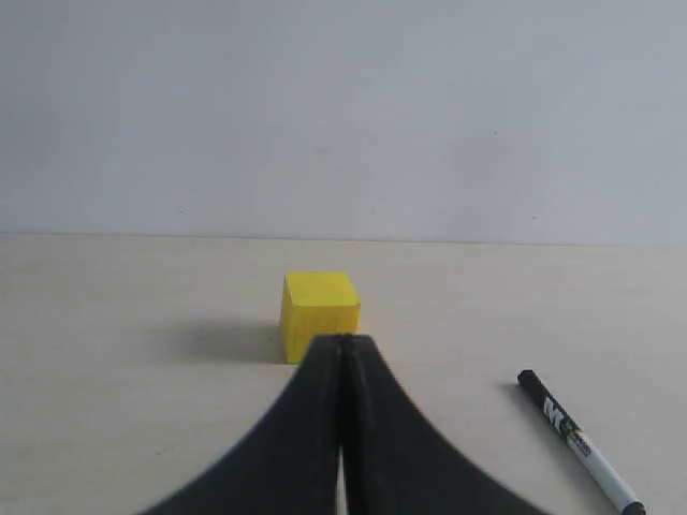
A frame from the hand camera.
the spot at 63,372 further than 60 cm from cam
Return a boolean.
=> False
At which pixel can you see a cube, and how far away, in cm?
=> 318,313, 44.2 cm
